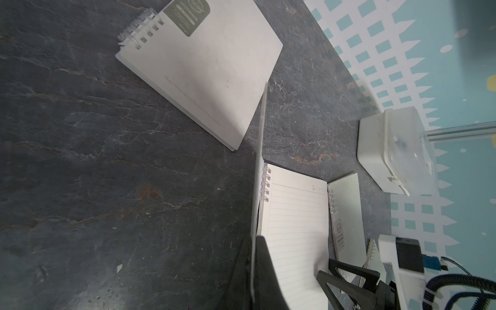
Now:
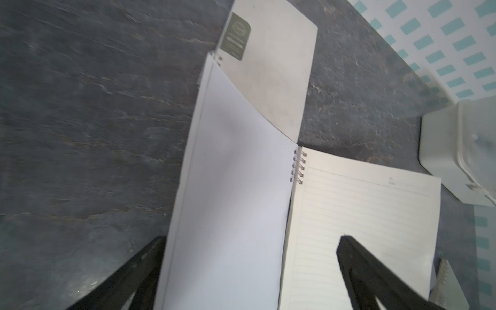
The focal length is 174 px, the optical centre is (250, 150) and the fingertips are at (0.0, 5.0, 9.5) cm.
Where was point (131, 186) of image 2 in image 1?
[42, 192]
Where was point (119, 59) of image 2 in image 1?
[22, 11]
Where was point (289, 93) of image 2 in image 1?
[241, 94]
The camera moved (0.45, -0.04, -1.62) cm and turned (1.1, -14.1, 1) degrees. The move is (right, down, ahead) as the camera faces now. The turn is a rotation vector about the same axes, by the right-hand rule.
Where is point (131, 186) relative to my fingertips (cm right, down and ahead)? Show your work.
Same point in image 1: (42, 192)
Lens distortion: small
With the camera's turn undone = (42, 192) rotated by (-1.1, 14.1, -1) degrees = (124, 189)
Shift in x = 124 - 131 = -7 px, too small to triangulate
Depth: about 17.1 cm
Right of the camera: about -11.8 cm
Down from the camera: about 3.3 cm
From the fingertips = (right, down, depth) - fingertips = (-11.8, 3.3, 17.1) - (0.0, 5.0, 9.5) = (-11.8, -1.7, 7.6) cm
Is that point where the fingertips would close? no
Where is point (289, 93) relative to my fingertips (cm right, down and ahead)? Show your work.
Same point in image 1: (241, 94)
Lens distortion: small
With the camera's turn undone = (241, 94) rotated by (-1.1, 14.1, -1) degrees = (283, 97)
Shift in x = 283 - 289 = -6 px, too small to triangulate
Depth: about 27.0 cm
Right of the camera: about 6.1 cm
Down from the camera: about -8.3 cm
From the fingertips = (right, down, depth) - fingertips = (6.1, -8.3, 27.0) - (0.0, 5.0, 9.5) = (6.1, -13.3, 17.5) cm
Is that point where the fingertips would close? no
